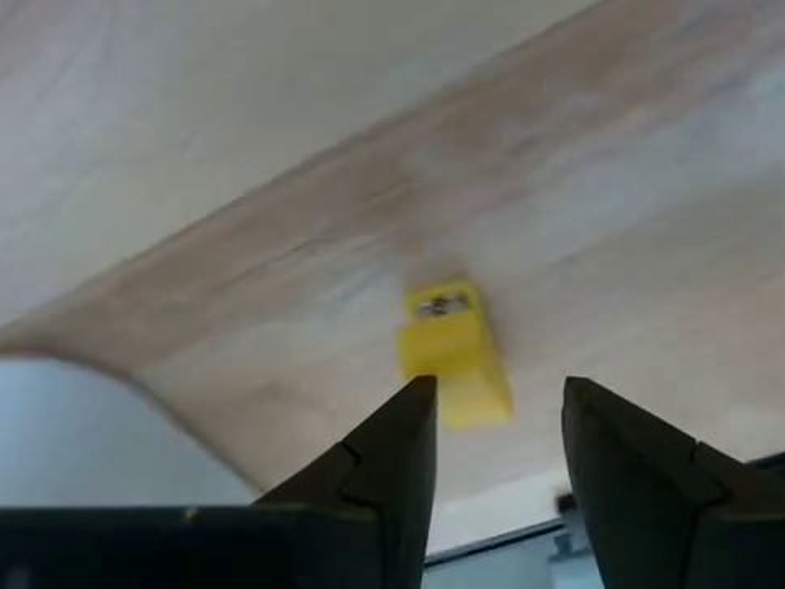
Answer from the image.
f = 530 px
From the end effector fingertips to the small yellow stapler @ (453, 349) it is 1.2 centimetres.
